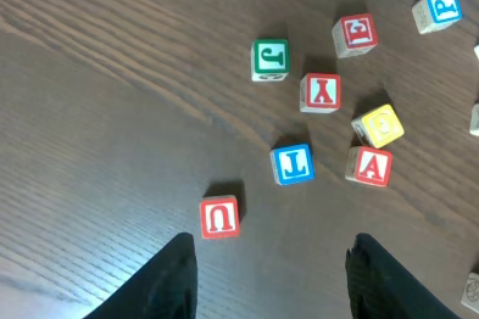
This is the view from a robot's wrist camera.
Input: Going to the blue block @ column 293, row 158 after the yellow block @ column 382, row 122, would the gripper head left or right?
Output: Left.
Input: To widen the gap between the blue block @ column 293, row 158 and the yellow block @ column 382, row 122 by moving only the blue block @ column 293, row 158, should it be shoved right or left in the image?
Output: Left.
